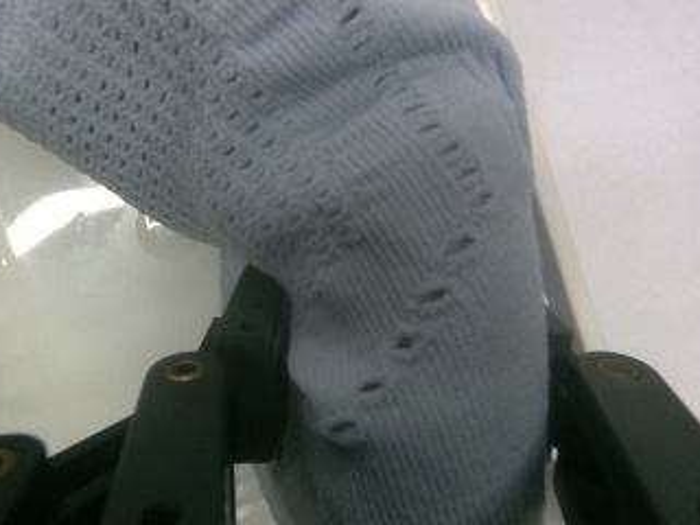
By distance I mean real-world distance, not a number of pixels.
Length of the straight line joining point (453, 416) and point (565, 370)?

24 millimeters.

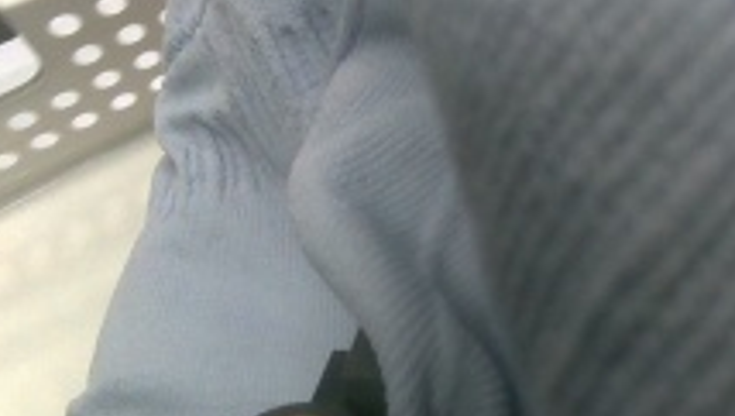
Length of the straight line joining point (53, 314) and the ribbed fabric at (650, 266)?

266 millimeters.

